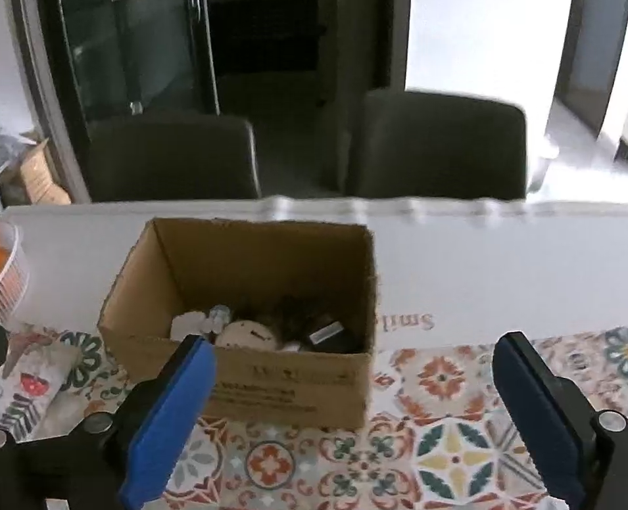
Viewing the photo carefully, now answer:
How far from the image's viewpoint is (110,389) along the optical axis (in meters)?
0.428

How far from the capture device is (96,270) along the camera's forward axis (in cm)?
58.0

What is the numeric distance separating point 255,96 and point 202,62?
1547 millimetres

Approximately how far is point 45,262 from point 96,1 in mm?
1254

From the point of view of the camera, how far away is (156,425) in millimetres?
82

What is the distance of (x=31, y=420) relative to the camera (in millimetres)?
358

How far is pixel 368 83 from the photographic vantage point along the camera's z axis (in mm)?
1547

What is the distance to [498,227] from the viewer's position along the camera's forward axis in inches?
24.02

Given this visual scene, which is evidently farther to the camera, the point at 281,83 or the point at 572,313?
the point at 281,83

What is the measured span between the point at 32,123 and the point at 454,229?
72.16 inches

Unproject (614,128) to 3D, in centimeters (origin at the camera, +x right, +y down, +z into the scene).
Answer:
(210.7, -87.4, 218.1)

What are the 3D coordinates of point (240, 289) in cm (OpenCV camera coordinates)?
(-8.6, 4.1, 46.9)

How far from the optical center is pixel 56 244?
63.1 centimetres

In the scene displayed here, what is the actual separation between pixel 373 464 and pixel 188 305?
294 millimetres

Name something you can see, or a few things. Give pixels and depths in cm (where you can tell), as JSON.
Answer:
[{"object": "open cardboard box", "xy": [281, 382], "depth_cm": 32.5}, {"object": "patterned flat packet", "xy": [18, 392]}]

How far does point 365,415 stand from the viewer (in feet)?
1.175

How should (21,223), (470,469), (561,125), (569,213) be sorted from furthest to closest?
(561,125) > (21,223) > (569,213) > (470,469)
